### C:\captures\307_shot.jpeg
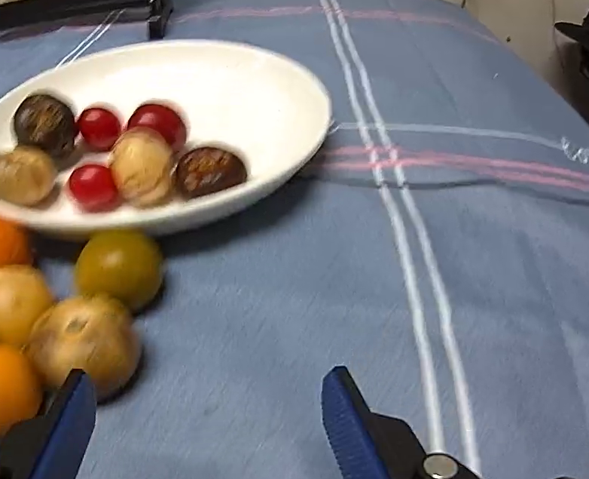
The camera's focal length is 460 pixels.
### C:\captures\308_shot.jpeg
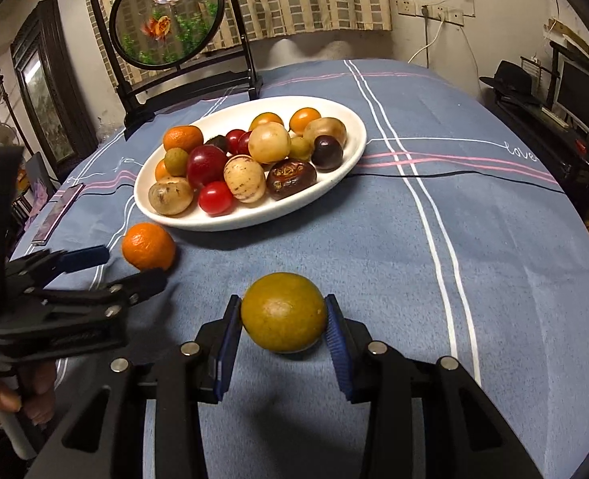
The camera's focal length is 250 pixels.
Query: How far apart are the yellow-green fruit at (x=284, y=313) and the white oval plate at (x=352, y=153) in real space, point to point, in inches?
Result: 6.2
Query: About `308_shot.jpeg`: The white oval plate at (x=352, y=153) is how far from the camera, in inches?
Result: 8.0
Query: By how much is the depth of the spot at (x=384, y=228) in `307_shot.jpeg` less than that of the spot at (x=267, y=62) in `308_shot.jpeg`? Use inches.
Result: 27.1
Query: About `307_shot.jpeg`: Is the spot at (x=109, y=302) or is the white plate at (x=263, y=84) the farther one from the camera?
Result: white plate at (x=263, y=84)
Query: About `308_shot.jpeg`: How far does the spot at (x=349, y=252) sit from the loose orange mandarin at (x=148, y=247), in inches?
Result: 5.7
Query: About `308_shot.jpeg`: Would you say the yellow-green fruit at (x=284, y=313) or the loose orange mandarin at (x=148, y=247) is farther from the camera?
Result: loose orange mandarin
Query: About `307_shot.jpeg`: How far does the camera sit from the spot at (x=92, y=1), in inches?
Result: 20.4
